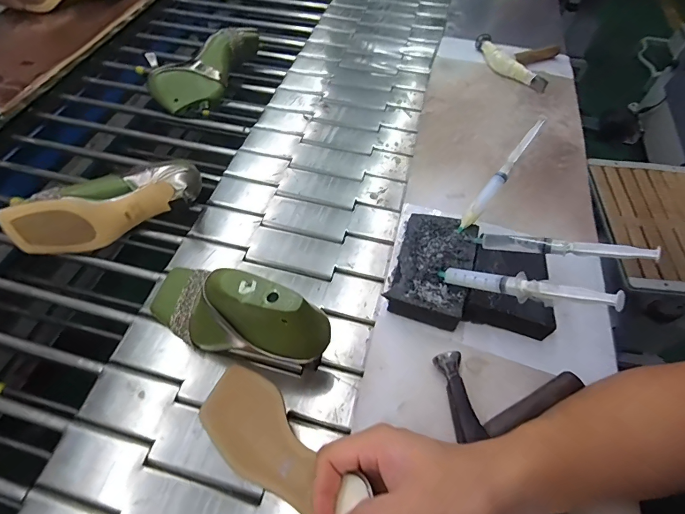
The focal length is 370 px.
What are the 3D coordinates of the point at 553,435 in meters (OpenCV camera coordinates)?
(0.162, 0.137, 0.286)

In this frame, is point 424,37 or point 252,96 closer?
point 252,96

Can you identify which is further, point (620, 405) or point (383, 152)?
point (383, 152)

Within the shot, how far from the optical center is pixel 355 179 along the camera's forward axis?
23.82 inches

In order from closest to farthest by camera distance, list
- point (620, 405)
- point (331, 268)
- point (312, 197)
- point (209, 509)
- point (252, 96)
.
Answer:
1. point (620, 405)
2. point (209, 509)
3. point (331, 268)
4. point (312, 197)
5. point (252, 96)

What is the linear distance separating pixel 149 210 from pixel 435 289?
1.322 ft

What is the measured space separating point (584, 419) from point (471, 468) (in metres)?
0.120

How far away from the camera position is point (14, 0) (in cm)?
81.4

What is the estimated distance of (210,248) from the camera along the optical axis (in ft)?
1.735

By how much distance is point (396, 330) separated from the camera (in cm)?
40.0

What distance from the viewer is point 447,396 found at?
0.358 meters

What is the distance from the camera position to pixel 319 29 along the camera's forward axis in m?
0.899

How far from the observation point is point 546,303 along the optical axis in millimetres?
321

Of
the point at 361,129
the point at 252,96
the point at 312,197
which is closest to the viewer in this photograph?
the point at 312,197

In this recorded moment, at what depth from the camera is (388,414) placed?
362mm

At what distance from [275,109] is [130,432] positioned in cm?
57.2

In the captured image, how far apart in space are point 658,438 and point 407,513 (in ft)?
0.741

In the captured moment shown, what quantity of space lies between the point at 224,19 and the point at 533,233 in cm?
90.1

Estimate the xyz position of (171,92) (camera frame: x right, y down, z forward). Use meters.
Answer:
(-0.306, -0.295, 0.667)

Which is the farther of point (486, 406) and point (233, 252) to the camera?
point (233, 252)

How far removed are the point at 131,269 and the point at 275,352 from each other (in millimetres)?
274

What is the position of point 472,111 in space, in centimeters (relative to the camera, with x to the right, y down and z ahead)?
(21.3, -23.9, 61.1)

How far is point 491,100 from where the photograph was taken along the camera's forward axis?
25.02 inches
